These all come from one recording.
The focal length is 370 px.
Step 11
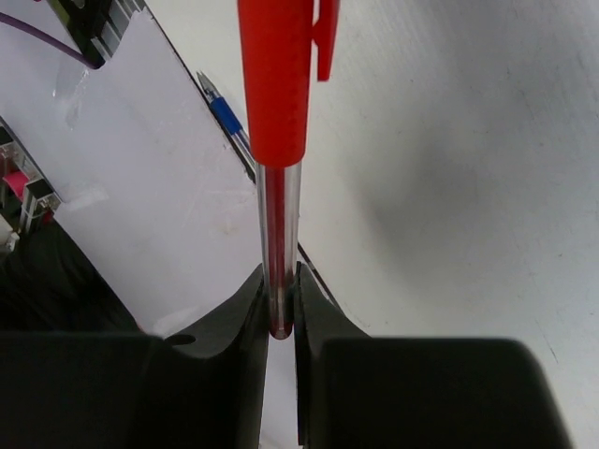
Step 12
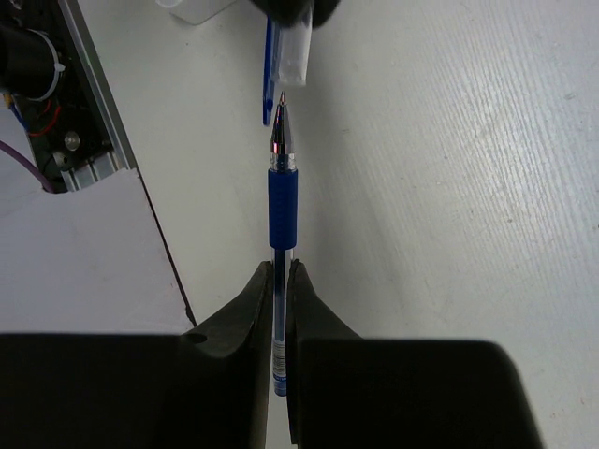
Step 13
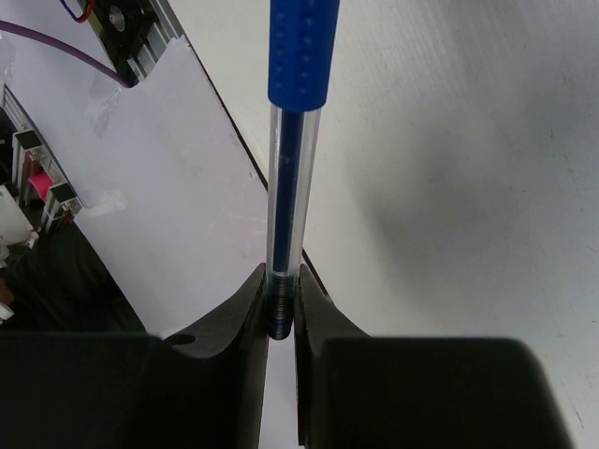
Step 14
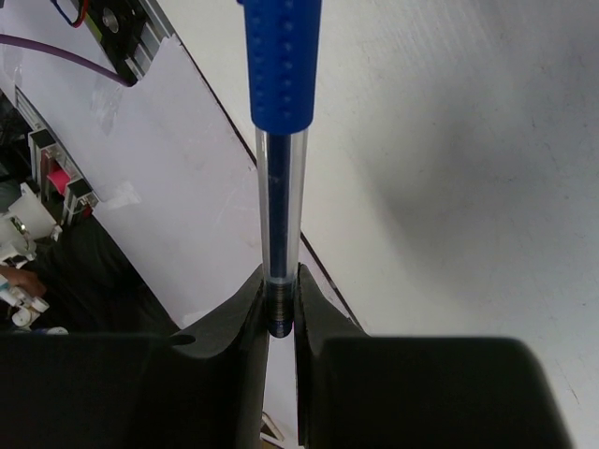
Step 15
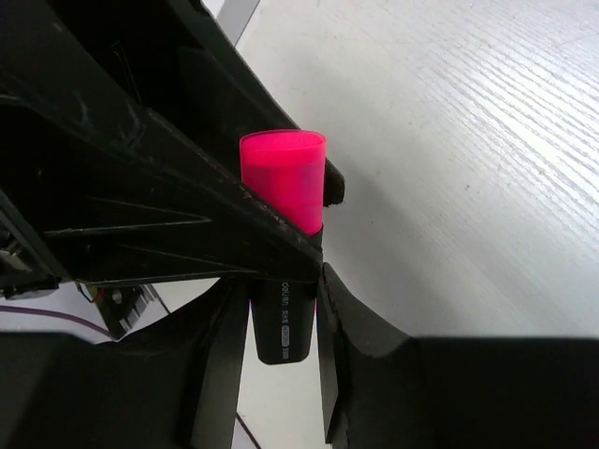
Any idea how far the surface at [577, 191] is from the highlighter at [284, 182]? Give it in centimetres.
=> The estimated distance from the highlighter at [284, 182] to the surface at [577, 191] is 22.5cm.
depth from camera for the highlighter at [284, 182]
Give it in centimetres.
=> Measured from the camera, the highlighter at [284, 182] is 10.9cm away.
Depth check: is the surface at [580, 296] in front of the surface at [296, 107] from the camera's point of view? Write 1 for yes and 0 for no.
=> 1
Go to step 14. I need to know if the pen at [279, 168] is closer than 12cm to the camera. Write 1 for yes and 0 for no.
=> 1
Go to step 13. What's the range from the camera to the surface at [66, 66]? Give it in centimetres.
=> The surface at [66, 66] lies at roughly 44.8cm from the camera.
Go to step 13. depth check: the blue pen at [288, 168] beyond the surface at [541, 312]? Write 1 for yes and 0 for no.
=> 0
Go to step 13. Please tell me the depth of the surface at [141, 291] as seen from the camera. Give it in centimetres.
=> From where the picture was taken, the surface at [141, 291] is about 68.2cm away.
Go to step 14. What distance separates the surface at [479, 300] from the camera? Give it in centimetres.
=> The surface at [479, 300] lies at roughly 23.9cm from the camera.
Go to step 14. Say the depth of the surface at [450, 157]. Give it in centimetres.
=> The distance from the camera to the surface at [450, 157] is 19.9cm.
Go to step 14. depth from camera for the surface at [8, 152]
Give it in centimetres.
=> The depth of the surface at [8, 152] is 211.9cm.
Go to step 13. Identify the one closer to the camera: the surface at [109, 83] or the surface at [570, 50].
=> Between the surface at [109, 83] and the surface at [570, 50], the one that comes first in depth is the surface at [570, 50].
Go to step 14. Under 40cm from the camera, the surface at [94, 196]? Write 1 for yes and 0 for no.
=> 0
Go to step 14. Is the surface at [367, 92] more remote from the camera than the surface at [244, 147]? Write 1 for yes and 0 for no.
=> 0
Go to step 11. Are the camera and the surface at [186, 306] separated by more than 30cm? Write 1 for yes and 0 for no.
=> 1
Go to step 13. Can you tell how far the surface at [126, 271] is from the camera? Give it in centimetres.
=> Along the camera's viewing axis, the surface at [126, 271] is 68.6cm out.
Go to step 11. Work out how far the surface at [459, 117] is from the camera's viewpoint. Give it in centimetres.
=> The estimated depth of the surface at [459, 117] from the camera is 19.3cm.
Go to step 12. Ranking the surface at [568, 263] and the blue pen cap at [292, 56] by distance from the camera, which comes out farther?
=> For the surface at [568, 263] versus the blue pen cap at [292, 56], the deeper object is the surface at [568, 263].
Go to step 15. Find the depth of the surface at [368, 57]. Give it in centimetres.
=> The estimated depth of the surface at [368, 57] from the camera is 30.4cm.
